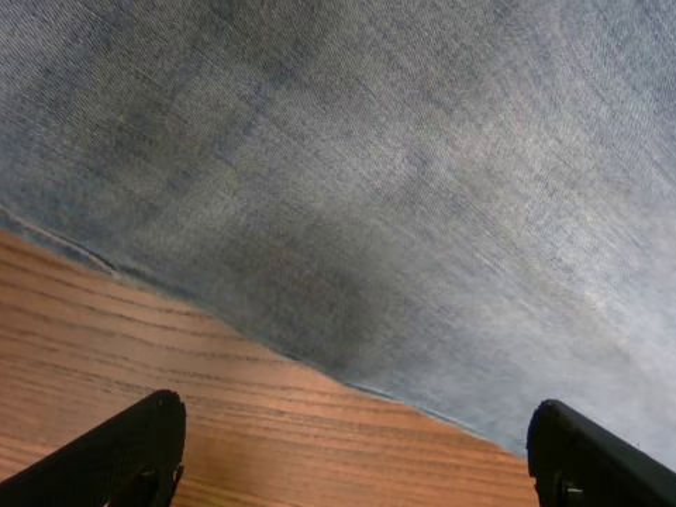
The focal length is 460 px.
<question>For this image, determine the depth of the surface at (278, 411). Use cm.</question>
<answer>approx. 18.4 cm</answer>
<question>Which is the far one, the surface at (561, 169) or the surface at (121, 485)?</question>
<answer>the surface at (561, 169)</answer>
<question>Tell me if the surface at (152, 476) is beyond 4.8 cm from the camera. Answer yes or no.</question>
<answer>yes</answer>
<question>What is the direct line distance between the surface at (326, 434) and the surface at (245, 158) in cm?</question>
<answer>approx. 11.7 cm</answer>
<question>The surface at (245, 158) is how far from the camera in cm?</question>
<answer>approx. 14.2 cm</answer>
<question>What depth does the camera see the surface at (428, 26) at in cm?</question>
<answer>approx. 13.0 cm</answer>
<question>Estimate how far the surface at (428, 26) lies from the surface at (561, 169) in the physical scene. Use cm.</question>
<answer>approx. 6.4 cm</answer>
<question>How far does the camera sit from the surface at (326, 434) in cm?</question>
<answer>approx. 19.0 cm</answer>
